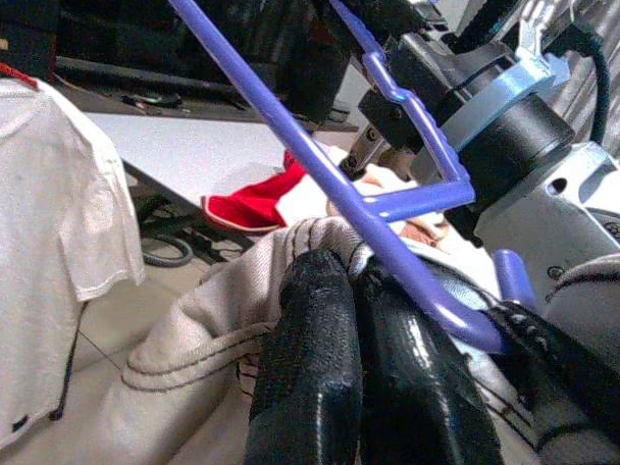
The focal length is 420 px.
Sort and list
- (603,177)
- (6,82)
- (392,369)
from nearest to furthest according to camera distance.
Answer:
(392,369) < (603,177) < (6,82)

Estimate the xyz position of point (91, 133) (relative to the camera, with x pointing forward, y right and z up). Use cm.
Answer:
(50.5, -26.9, 12.2)

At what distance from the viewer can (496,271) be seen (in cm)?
9.9

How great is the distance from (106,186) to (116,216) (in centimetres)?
4.2

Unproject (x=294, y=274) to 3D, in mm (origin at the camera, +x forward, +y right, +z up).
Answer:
(76, -3, -8)

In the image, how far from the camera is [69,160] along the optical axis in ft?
1.70

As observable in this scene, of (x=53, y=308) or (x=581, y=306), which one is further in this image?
(x=53, y=308)

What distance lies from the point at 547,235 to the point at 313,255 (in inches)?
3.92

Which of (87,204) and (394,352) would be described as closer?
(394,352)

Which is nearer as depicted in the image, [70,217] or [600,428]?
[600,428]

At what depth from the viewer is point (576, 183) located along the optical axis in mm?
146

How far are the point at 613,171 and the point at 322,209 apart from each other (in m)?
0.43

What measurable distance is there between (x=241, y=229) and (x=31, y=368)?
38.9 centimetres

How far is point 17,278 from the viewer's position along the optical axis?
0.57m

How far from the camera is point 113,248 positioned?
0.57m

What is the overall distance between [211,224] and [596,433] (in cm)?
51.4

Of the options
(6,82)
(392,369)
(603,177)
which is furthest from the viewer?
(6,82)

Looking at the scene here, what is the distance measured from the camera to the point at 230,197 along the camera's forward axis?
55.9cm

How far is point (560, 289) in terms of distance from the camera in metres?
0.09

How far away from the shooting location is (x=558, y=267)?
135mm

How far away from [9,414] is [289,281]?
0.75 m

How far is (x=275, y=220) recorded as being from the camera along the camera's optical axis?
544 mm

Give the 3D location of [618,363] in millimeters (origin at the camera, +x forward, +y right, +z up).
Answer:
(69, 52, -22)
